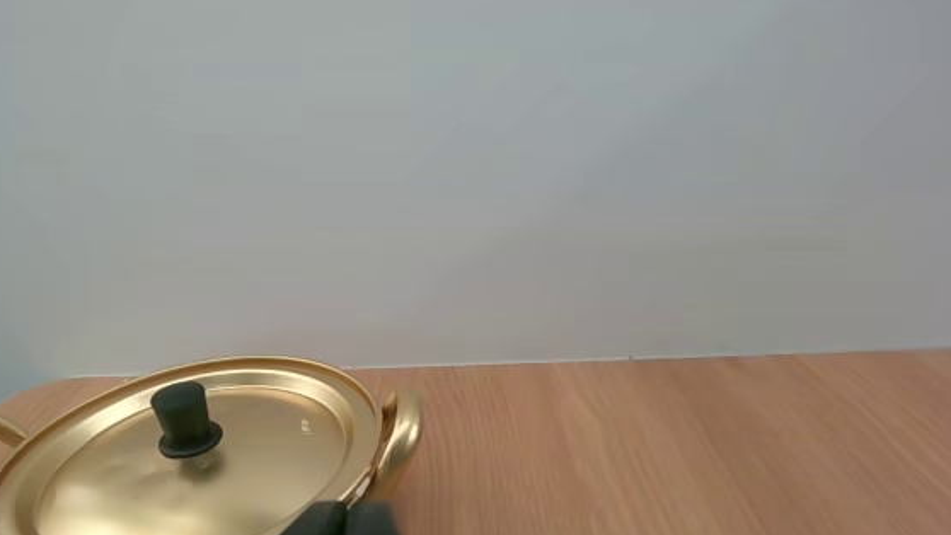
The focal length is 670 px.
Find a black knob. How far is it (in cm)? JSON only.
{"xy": [184, 419], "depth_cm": 27.2}
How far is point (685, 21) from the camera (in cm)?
38.7
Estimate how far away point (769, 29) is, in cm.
38.8
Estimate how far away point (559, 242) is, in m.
0.456
